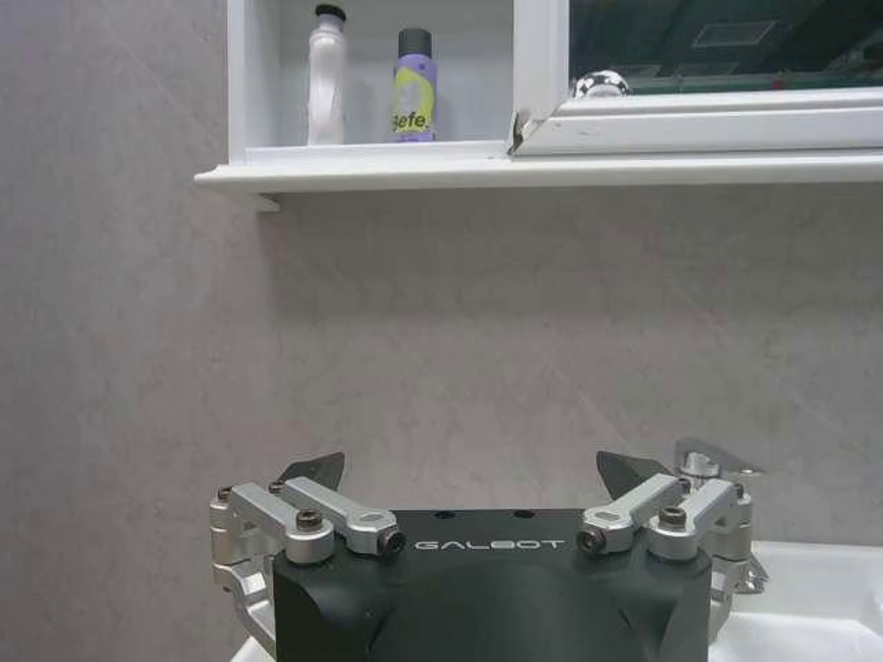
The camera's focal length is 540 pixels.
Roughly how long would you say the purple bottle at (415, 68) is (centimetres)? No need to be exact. About 12 centimetres.
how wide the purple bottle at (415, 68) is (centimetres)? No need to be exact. About 4 centimetres.
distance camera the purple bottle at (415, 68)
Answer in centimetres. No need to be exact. About 53 centimetres.
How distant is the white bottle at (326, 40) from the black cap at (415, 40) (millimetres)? About 89 millimetres.
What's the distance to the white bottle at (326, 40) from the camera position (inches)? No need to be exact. About 21 inches.
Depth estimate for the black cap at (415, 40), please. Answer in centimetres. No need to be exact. About 54 centimetres.
